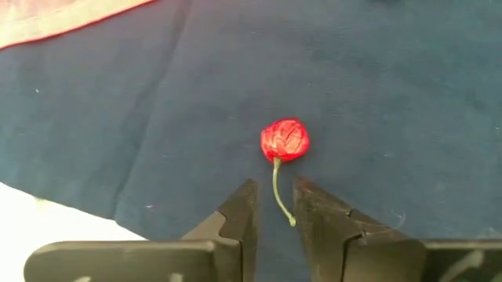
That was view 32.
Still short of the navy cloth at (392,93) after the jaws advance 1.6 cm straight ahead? Yes
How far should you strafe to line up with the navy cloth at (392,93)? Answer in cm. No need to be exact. 6 cm to the right
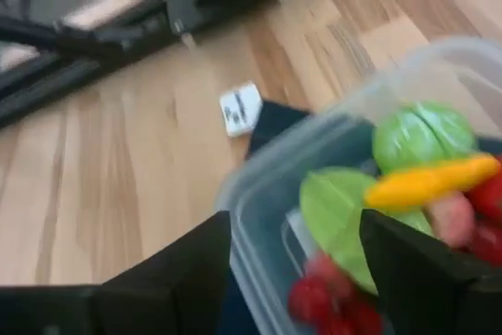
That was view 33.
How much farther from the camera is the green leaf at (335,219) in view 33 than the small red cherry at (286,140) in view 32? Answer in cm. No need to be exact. 4 cm
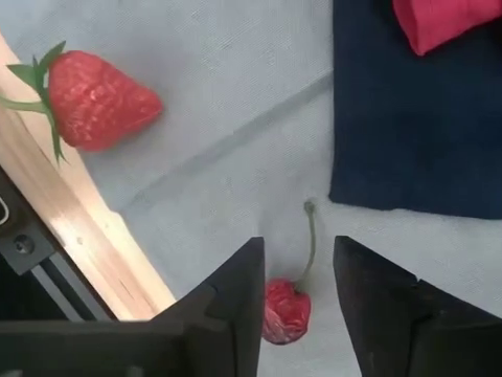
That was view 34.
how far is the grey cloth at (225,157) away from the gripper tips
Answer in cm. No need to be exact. Approx. 4 cm
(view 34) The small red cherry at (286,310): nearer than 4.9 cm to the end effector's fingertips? Yes
